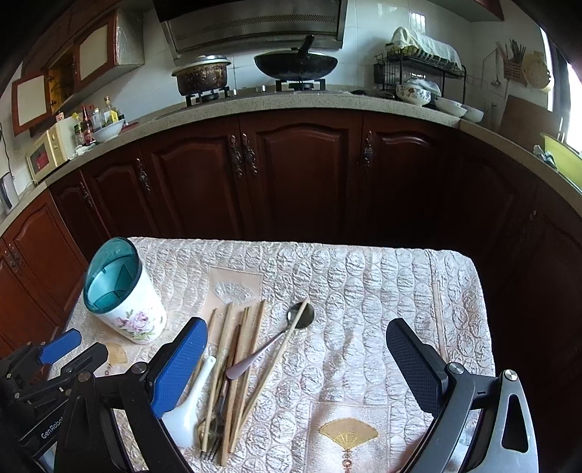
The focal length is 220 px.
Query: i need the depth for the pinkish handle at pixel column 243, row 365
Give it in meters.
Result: about 0.272 meters
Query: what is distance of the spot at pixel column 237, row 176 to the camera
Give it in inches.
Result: about 29.0 inches
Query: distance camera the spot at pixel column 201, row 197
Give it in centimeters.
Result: about 78.7 centimeters
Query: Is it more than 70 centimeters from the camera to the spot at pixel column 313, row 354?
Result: no
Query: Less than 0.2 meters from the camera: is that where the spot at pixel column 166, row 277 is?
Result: no
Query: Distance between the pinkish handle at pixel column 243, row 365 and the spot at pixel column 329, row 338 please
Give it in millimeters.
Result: about 125 millimeters
